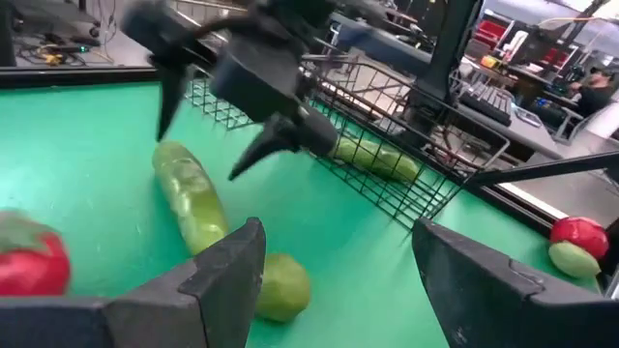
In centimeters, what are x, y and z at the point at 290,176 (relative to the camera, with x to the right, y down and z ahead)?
(-2.9, -0.2, 42.1)

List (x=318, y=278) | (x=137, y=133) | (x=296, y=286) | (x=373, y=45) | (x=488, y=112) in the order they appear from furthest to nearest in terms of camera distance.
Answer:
1. (x=373, y=45)
2. (x=488, y=112)
3. (x=137, y=133)
4. (x=318, y=278)
5. (x=296, y=286)

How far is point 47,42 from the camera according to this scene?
2.499 m

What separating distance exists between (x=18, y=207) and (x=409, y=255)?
37.2 centimetres

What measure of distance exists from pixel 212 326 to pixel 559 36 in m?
4.464

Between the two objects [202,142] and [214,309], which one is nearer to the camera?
[214,309]

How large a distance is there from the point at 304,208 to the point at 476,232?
0.273 metres

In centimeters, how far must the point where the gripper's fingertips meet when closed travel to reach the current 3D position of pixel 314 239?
23.0

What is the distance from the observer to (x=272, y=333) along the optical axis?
23.4cm

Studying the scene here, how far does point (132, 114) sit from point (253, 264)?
404 millimetres

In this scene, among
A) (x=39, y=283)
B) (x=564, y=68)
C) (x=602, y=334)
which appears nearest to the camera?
(x=602, y=334)

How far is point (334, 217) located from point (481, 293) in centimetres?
31.0

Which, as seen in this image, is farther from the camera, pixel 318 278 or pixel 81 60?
pixel 81 60

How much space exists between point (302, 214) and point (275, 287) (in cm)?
14.1

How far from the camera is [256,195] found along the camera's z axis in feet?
1.183

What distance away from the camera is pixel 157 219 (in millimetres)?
284

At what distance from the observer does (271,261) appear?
0.242m

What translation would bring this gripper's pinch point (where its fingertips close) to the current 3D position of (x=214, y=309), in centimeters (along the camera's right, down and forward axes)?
(-3.0, 0.8, -4.5)

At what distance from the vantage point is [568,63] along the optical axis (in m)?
3.297

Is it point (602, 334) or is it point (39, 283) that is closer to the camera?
point (602, 334)

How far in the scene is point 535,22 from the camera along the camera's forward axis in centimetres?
335.5

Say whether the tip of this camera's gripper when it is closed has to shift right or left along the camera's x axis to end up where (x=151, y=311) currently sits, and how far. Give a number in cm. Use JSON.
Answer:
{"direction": "left", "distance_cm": 3.3}

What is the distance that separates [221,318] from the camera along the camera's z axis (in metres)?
0.068

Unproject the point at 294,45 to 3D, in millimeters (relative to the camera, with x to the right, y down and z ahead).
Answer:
(-13, -99, 235)

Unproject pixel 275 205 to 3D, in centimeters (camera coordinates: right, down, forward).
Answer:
(-4.2, 3.2, 35.9)

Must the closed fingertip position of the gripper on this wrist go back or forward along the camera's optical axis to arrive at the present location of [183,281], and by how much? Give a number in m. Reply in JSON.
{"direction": "back", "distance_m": 0.047}

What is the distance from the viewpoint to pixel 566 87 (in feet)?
10.996
